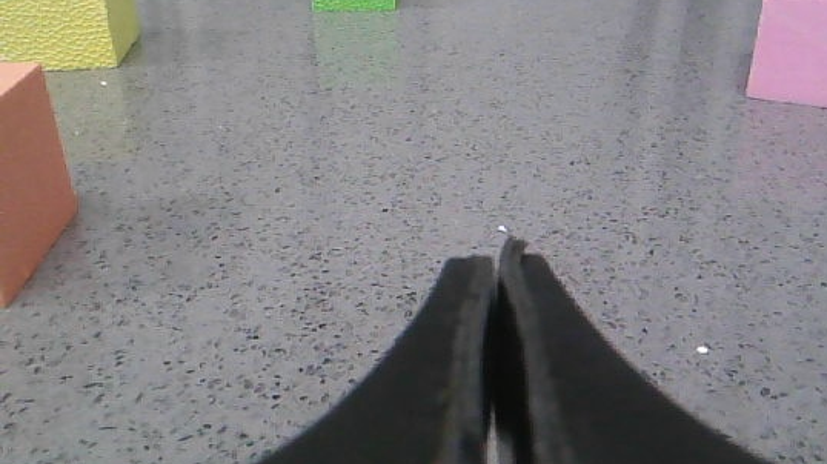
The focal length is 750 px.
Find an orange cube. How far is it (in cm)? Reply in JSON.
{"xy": [39, 203], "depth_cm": 26.6}
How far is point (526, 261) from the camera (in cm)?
11.4
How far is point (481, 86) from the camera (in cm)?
42.2
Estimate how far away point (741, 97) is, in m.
0.412
